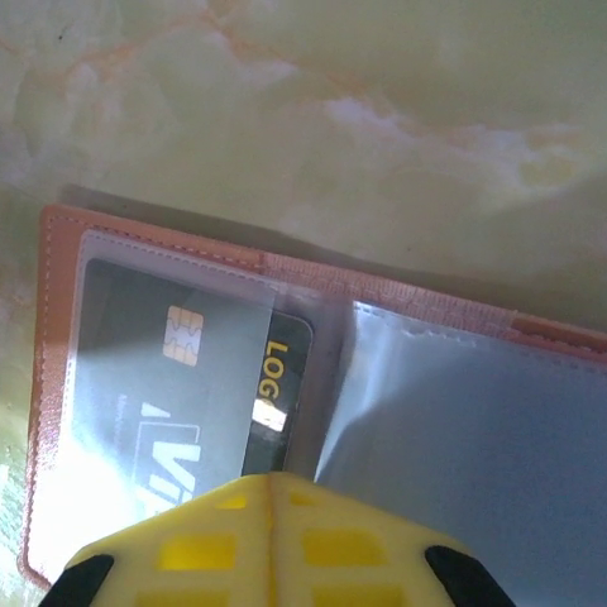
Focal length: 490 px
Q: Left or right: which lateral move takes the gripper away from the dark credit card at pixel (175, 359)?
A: Right
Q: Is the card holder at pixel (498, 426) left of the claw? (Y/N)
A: N
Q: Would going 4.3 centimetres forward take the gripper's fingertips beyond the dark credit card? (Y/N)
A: Y
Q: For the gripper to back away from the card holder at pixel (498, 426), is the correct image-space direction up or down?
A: Down
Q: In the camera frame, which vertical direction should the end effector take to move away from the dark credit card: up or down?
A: Down
